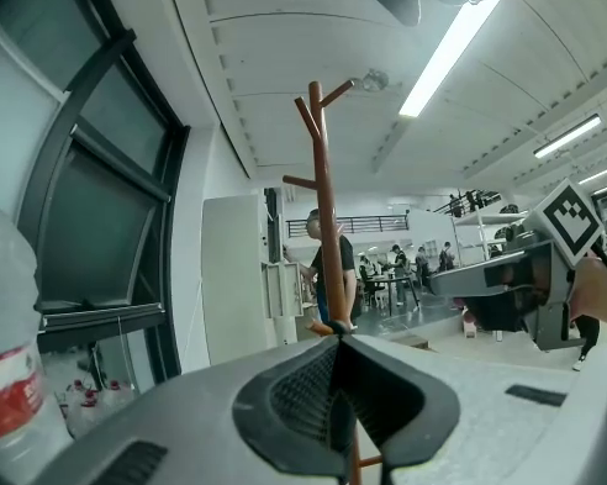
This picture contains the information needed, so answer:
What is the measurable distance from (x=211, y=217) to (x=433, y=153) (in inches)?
125.44

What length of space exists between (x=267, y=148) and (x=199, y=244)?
1727mm

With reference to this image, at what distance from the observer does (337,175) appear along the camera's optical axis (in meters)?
2.812

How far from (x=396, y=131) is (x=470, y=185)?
2.465 meters

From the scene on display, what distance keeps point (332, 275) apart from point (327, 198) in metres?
0.143

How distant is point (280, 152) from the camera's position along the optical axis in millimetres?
2497

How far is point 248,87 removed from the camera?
144.7 cm

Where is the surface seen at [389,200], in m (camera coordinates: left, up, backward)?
(-2.702, 1.363, -5.448)

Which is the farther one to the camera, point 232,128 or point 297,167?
point 297,167

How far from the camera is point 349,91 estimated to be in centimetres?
151.0

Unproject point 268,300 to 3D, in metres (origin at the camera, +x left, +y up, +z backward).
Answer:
(0.289, -0.463, -1.472)

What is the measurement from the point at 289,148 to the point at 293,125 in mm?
445

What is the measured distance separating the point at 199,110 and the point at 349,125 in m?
1.608

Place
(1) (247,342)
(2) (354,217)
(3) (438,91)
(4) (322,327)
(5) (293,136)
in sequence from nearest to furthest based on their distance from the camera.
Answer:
1. (4) (322,327)
2. (1) (247,342)
3. (3) (438,91)
4. (5) (293,136)
5. (2) (354,217)

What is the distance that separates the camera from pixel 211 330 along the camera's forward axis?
1.168 metres

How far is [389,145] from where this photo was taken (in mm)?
2192

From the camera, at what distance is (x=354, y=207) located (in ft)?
18.018

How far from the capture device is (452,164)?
8.579ft

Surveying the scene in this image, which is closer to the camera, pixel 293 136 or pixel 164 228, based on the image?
pixel 164 228

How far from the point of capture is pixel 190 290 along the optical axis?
47.78 inches

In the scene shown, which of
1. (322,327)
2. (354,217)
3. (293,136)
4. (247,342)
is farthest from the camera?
(354,217)

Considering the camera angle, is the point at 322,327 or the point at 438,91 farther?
the point at 438,91

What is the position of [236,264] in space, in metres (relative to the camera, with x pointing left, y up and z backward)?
(0.456, -0.148, -1.250)
